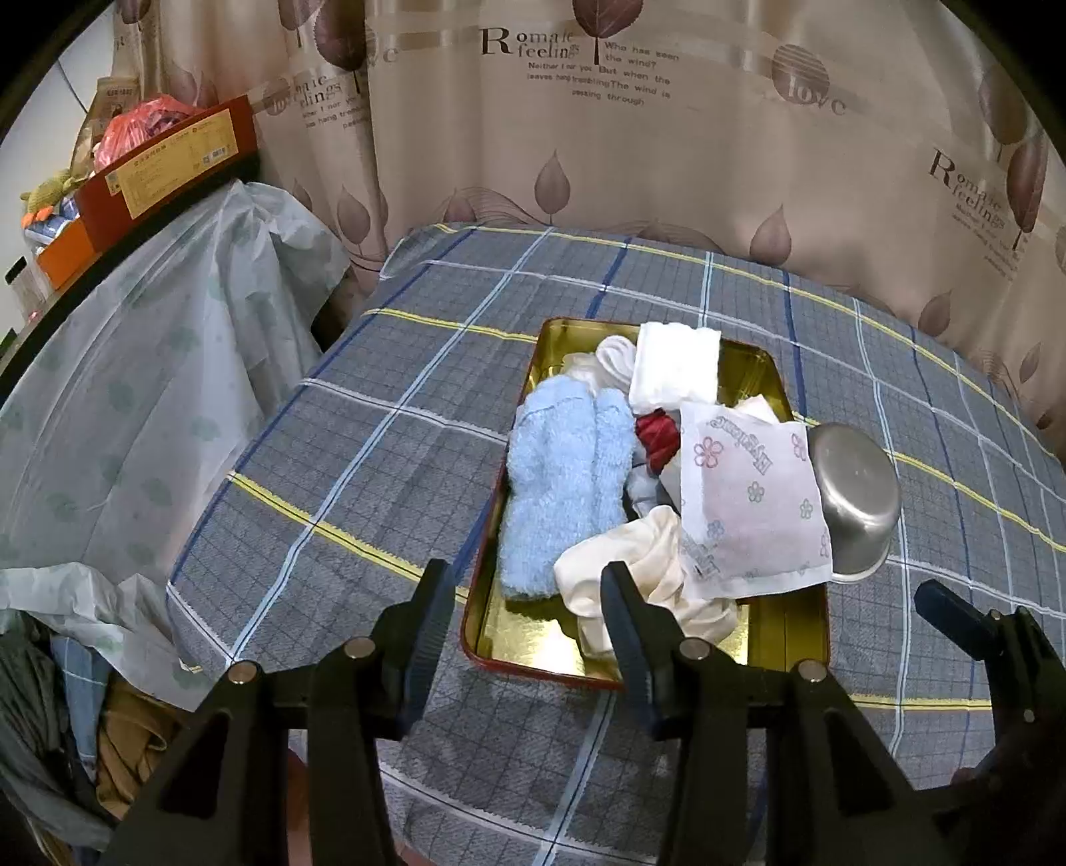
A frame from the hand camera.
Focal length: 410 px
The light blue fluffy cloth at <571, 440>: how wide?
A. 0.056 m
B. 0.247 m
C. 0.151 m
D. 0.092 m
A
Out of the white cloth at <675, 368> and the flower-printed white packet, which is closer in?
A. the white cloth
B. the flower-printed white packet
B
Depth estimate for the light blue fluffy cloth at <571, 440>, please.
A. 0.102 m
B. 0.054 m
C. 0.029 m
D. 0.190 m
D
